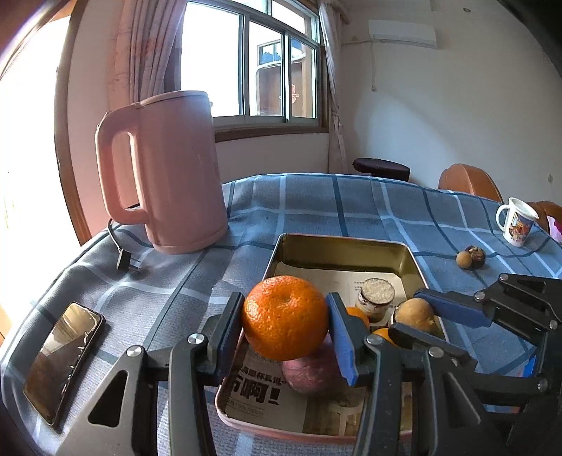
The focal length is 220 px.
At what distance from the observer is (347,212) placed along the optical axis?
371 millimetres

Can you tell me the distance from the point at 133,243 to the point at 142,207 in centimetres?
7.6

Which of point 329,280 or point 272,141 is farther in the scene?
point 272,141

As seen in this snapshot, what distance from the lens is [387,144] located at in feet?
7.097

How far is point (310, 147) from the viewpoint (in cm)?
200.3

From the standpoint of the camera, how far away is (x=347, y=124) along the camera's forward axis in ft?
7.554

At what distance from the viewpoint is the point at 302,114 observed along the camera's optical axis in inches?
77.40

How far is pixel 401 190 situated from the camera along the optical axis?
1.301 ft

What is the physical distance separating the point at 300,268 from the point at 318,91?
2387 millimetres

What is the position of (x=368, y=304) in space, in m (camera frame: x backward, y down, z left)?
(-0.176, 0.056, -0.076)

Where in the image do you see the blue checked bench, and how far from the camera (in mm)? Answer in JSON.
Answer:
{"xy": [351, 196], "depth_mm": 391}

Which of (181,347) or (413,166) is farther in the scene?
(413,166)

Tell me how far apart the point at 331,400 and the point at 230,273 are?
0.179 meters

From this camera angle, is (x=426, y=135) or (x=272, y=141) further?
(x=426, y=135)

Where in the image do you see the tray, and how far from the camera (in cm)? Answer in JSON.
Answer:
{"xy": [346, 244], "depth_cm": 23.8}

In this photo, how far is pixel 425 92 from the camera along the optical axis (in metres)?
1.560

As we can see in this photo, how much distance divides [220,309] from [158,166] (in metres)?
0.195

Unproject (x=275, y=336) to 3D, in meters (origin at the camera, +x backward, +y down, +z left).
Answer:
(-0.091, 0.043, 0.003)

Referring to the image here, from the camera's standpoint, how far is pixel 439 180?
1.734 metres
